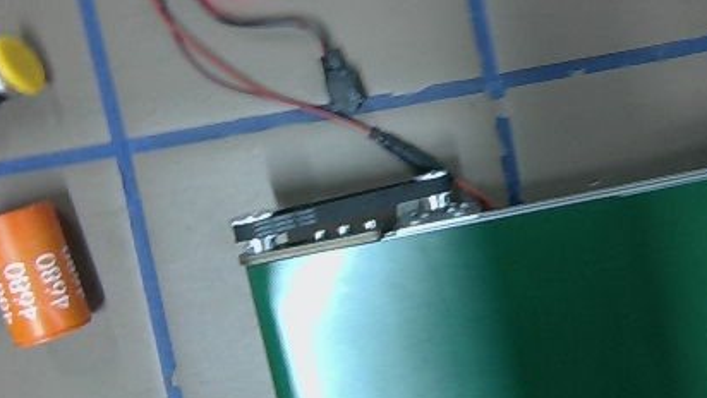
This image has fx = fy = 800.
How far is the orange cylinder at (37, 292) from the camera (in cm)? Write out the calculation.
Actual size: about 7.9 cm
Endpoints: (11, 212), (53, 337)
Apparent size = sqrt((53 - 11)^2 + (337 - 212)^2) = 132 px
Depth = focal length * actual size / apparent size = 800 * 7.9 / 132 = 47.9 cm
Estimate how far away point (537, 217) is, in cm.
43.4
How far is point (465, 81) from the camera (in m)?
0.500
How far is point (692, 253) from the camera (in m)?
0.434
